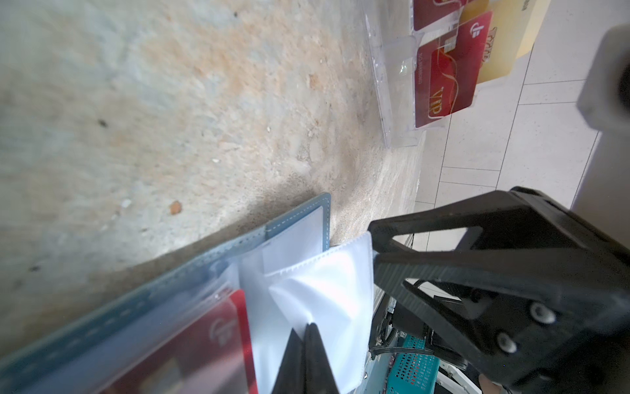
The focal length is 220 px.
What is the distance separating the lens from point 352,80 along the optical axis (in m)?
0.15

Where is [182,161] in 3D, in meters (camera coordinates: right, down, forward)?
(-0.035, -0.013, 0.064)

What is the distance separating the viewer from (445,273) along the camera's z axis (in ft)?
0.31

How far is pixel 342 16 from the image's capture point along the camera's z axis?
0.12 m

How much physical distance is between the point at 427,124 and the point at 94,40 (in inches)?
10.45

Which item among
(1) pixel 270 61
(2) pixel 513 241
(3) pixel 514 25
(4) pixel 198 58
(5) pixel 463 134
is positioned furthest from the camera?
(5) pixel 463 134

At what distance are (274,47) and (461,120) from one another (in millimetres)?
638

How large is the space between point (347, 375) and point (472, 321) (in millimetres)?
71

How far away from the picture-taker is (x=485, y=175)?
1.816 feet

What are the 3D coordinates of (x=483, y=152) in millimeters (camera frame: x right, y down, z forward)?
(448, -132, 544)

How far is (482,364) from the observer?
10.5cm

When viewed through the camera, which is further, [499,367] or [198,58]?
[499,367]

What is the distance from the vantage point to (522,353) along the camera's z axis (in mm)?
95

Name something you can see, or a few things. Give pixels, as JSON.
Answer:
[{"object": "clear acrylic tiered rack", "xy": [392, 85]}, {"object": "loose clear sleeve", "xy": [324, 286]}]

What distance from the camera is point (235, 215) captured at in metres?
0.08

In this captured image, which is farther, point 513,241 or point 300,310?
point 513,241

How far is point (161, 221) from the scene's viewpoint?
0.205ft

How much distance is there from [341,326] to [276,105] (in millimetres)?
103
